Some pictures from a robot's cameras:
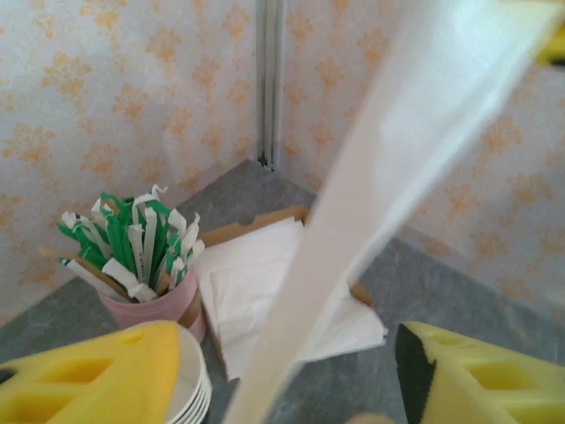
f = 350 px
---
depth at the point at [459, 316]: 0.524 m.
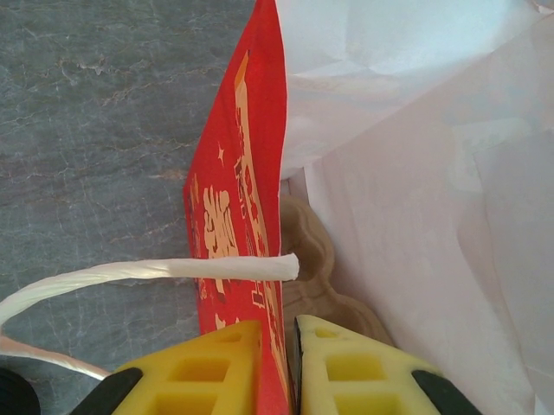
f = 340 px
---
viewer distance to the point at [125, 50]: 0.338 m.
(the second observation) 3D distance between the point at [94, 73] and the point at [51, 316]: 0.225 m.
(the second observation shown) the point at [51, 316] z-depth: 0.281 m.
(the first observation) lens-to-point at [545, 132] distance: 0.441 m.
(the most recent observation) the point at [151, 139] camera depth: 0.331 m.
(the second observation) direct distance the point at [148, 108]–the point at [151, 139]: 0.032 m.
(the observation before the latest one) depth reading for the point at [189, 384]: 0.279 m.
